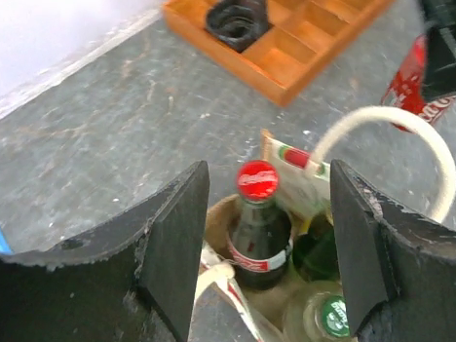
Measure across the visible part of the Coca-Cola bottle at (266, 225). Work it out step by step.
Real size ≈ 4.8 cm
Edges: (231, 225), (290, 225)
Apparent size = 290 - 231 = 59 px
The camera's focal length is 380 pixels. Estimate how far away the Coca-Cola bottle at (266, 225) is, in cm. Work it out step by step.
Distance from the camera = focal length × real size / apparent size = 380 × 4.8 / 59 = 30.9 cm
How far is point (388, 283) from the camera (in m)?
0.074
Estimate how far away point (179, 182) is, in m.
0.117
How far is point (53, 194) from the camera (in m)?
0.483
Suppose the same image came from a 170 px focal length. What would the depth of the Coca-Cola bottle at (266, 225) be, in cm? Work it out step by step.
Distance from the camera = focal length × real size / apparent size = 170 × 4.8 / 59 = 13.8 cm
